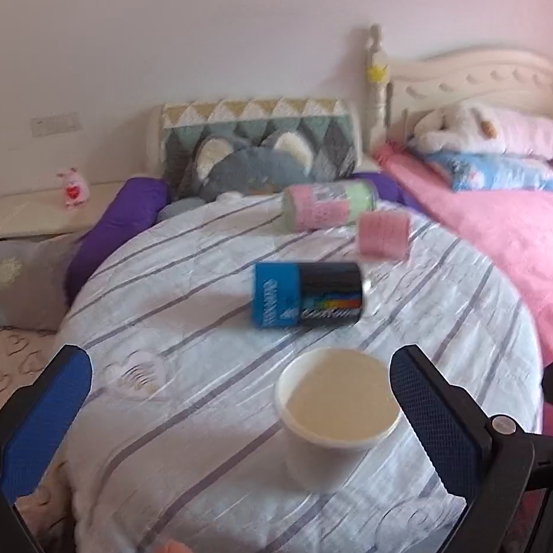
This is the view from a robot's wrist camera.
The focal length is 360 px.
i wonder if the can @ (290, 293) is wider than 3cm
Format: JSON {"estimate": true}
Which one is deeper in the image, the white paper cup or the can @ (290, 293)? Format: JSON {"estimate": "can"}
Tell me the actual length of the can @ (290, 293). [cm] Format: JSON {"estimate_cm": 10.6}
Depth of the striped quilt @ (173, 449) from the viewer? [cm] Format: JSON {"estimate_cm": 24.2}
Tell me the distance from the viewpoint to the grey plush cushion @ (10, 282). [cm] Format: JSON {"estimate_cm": 97.1}
